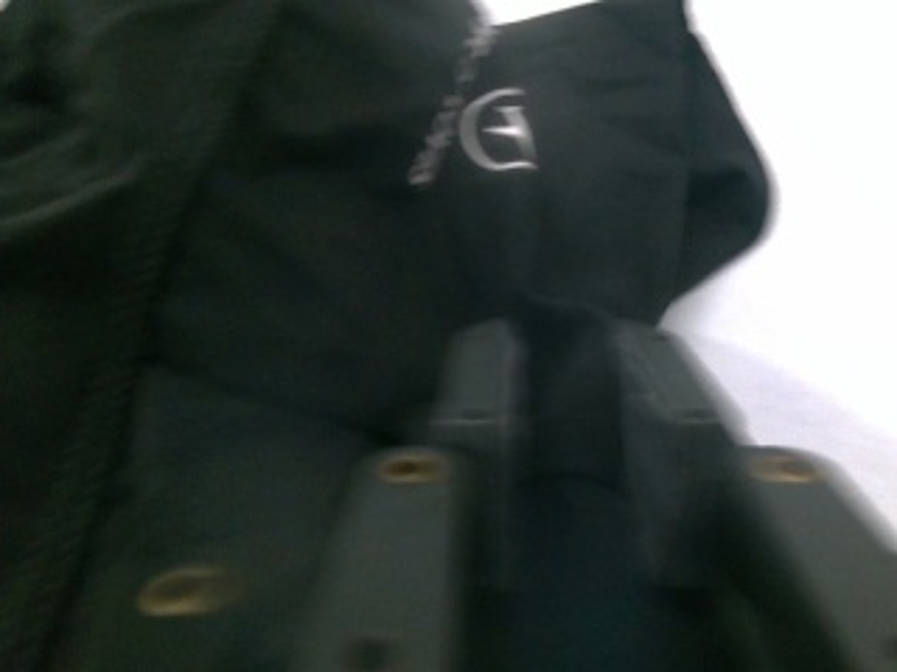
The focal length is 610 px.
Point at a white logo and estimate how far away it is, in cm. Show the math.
Position in the image: (517, 161)
Endpoints: (461, 130), (528, 130)
Span in the image = 528 - 461 = 67 px
Real span ≈ 1.8 cm
Distance from the camera = focal length · real span / span in the image = 610 · 1.8 / 67 = 16.4 cm
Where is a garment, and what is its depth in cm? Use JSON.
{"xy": [584, 186], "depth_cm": 14.8}
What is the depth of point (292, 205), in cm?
15.1
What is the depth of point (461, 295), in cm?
13.6
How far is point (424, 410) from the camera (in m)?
0.123
